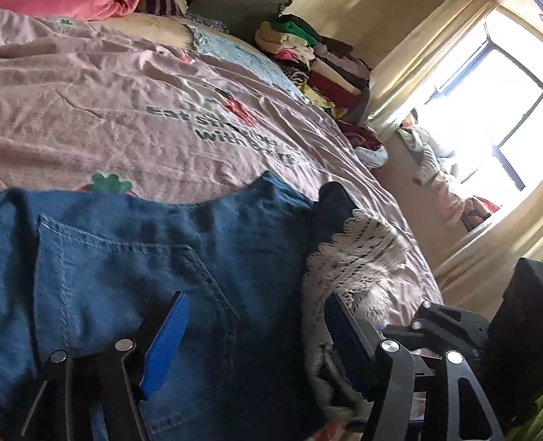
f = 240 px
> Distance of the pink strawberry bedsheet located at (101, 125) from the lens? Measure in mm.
Approx. 174 mm.
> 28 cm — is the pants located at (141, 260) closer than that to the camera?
Yes.
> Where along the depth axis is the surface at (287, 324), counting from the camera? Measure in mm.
Approx. 162 mm.
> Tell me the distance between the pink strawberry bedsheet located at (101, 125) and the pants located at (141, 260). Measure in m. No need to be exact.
Approx. 0.15 m.
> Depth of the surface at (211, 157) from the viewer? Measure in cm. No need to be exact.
Approx. 24 cm.
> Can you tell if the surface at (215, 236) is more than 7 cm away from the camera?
Yes.
